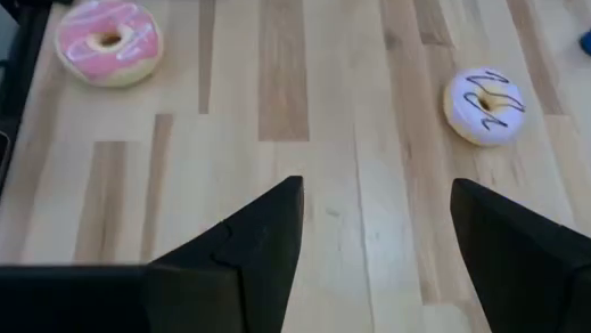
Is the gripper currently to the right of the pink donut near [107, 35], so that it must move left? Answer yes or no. Yes
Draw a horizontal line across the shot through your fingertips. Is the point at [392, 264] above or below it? Below
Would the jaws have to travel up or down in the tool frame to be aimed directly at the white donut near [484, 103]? Down
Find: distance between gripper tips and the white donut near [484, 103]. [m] Around 0.308 meters
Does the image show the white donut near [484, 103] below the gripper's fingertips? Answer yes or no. No
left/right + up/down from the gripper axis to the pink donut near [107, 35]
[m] 0.218 meters left, then 0.021 meters up
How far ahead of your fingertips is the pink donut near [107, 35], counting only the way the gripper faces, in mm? Around 232 millimeters
